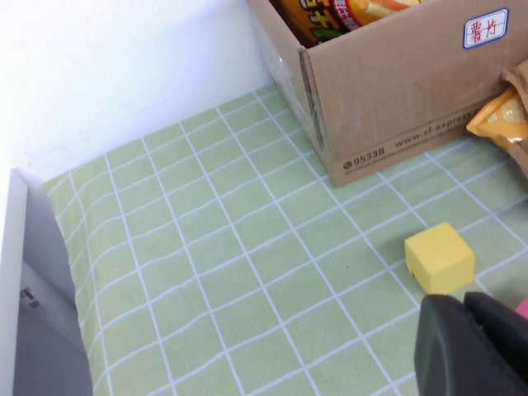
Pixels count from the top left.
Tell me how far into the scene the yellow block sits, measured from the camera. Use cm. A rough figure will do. 37 cm
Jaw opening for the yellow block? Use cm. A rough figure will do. 5 cm
